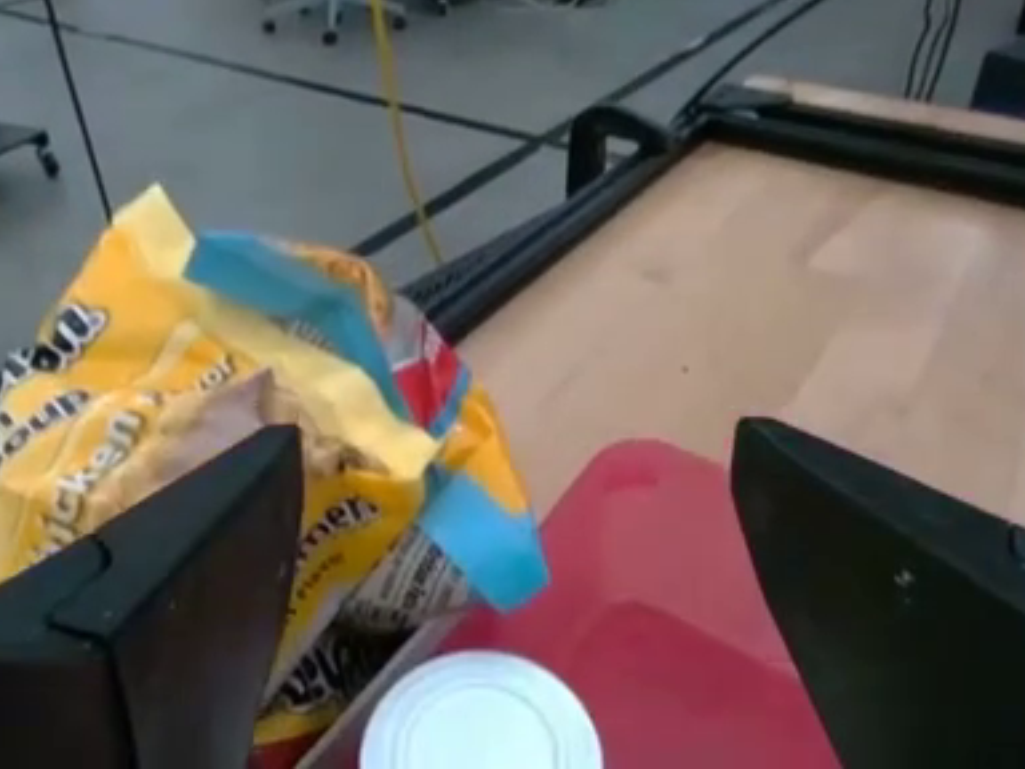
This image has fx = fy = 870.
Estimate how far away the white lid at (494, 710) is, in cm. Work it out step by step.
True span: about 4.0 cm
Endpoints: (375, 710), (585, 710)
Span in the image = 585 - 375 = 210 px
Depth = focal length * true span / span in the image = 870 * 4.0 / 210 = 16.6 cm
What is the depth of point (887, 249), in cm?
52.8
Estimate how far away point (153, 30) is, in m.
4.243
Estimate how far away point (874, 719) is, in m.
0.078
